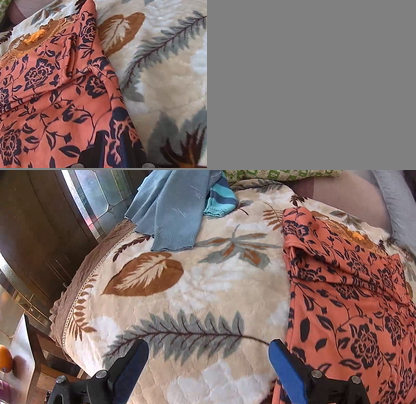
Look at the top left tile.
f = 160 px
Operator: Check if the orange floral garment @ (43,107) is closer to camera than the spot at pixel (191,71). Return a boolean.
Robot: false
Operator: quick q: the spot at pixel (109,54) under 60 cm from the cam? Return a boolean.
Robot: true
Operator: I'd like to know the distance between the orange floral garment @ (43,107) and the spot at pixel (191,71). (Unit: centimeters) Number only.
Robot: 25.0
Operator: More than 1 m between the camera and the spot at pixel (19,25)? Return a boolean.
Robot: false
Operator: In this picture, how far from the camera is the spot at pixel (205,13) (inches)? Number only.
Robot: 9.9
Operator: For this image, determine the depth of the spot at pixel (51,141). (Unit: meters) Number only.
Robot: 0.217
